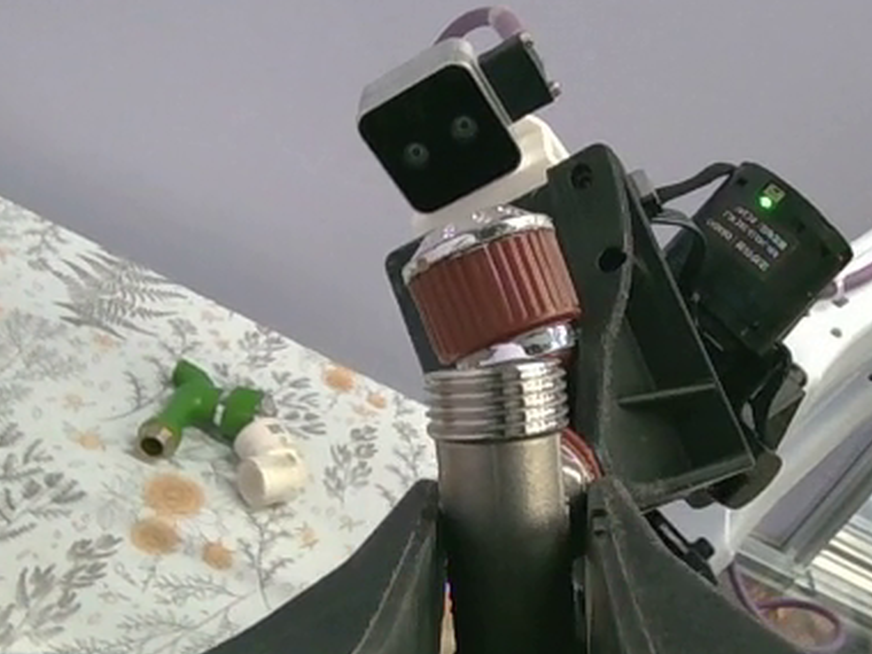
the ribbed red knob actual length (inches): 1.4
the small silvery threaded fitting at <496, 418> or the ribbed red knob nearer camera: small silvery threaded fitting
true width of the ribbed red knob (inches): 0.9
